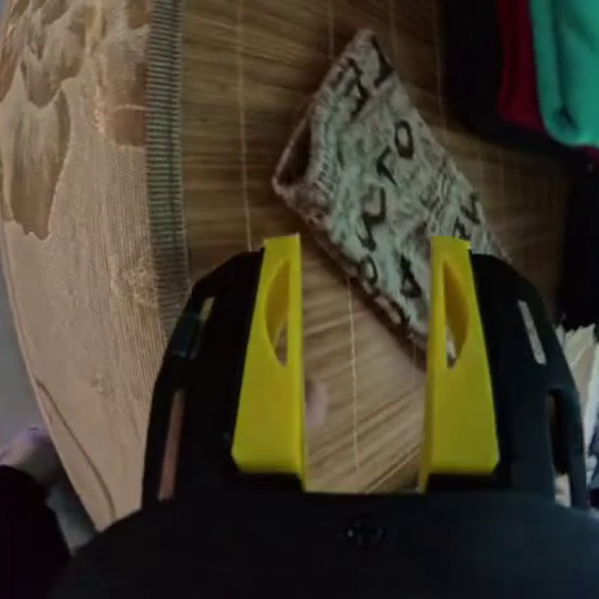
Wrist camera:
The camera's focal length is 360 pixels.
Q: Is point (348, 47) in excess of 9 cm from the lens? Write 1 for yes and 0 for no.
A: 1
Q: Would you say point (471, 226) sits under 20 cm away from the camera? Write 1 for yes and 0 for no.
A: 0
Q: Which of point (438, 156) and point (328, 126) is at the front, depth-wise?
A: point (328, 126)
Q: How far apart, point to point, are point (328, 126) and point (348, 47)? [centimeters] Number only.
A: 6.1
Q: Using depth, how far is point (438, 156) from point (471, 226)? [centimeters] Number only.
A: 7.9
